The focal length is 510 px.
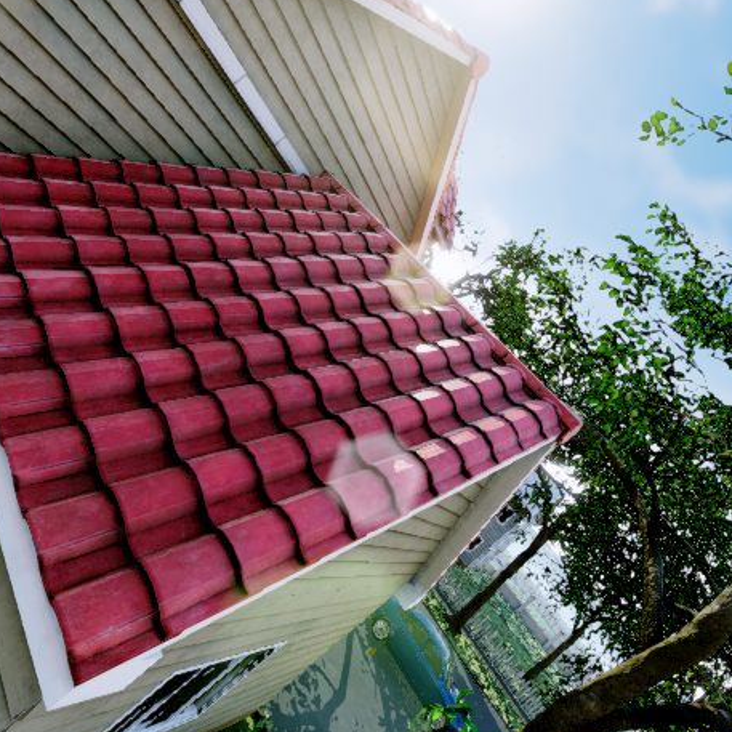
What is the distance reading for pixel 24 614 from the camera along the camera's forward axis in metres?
2.90

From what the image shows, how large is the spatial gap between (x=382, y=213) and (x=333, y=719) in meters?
10.0

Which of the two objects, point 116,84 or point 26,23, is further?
point 116,84

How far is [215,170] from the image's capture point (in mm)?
6728

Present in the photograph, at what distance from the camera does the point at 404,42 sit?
7138 mm

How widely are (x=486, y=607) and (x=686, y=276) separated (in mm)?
30470

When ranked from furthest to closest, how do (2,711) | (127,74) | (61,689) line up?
(127,74) > (2,711) > (61,689)

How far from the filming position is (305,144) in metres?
7.45

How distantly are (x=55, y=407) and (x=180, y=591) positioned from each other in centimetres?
160

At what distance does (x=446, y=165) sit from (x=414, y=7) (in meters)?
2.70

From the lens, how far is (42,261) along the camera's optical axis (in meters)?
4.61

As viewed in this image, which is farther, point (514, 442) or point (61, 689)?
point (514, 442)

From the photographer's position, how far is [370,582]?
6671mm

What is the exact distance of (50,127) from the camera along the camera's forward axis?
5652 mm

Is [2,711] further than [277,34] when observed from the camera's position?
No

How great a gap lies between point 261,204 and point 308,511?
4.46 metres

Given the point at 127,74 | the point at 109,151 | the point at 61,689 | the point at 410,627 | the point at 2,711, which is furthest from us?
the point at 410,627

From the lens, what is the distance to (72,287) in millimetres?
4433

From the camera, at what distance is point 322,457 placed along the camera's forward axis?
158 inches

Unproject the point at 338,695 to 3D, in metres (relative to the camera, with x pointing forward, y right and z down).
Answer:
(11.34, -0.55, 7.22)

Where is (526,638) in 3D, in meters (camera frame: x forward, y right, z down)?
(38.46, 12.35, 20.78)

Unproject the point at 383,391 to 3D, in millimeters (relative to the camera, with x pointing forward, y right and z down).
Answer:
(4872, 185, 241)

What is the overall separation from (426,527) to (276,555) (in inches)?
133
